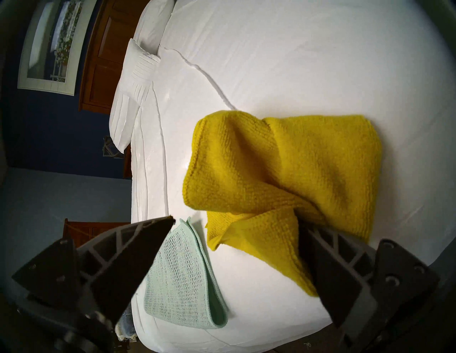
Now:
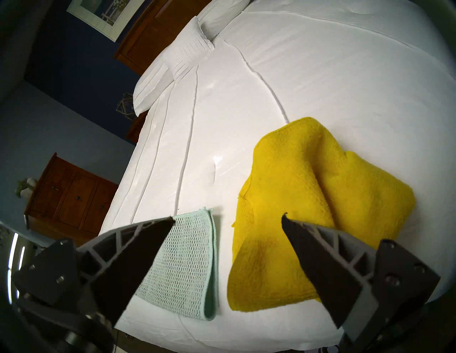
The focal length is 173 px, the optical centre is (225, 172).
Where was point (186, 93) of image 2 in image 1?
[151, 113]
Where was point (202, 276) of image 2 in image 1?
[202, 286]
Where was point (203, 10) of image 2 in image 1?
[136, 30]
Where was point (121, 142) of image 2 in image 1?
[121, 182]
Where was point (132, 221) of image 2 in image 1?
hidden
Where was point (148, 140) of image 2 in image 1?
[137, 171]
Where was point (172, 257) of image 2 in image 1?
[176, 275]
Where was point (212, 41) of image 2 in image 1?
[157, 54]
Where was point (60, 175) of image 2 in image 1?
[79, 236]
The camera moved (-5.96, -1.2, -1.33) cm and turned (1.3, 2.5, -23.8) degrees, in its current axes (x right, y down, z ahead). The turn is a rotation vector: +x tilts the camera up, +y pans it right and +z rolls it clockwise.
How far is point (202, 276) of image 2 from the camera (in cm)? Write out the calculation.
Same point in image 1: (202, 286)
Lens distortion: too large to triangulate
Estimated depth ≈ 19.7 cm
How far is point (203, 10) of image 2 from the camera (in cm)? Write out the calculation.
Same point in image 1: (136, 30)
Lens distortion: too large to triangulate
Estimated depth ≈ 100.0 cm
